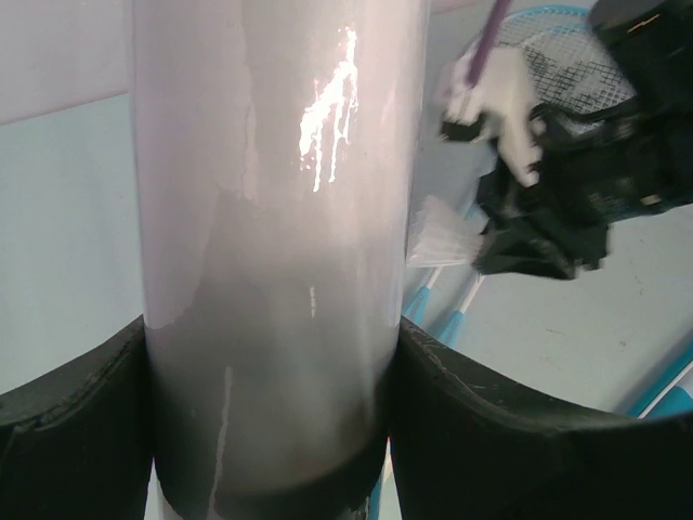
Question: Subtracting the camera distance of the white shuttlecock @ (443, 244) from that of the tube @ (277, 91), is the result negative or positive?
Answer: negative

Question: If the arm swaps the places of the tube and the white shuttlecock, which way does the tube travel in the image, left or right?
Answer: right

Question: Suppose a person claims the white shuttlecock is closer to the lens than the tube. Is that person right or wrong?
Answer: wrong

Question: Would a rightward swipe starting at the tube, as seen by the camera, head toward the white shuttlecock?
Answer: yes

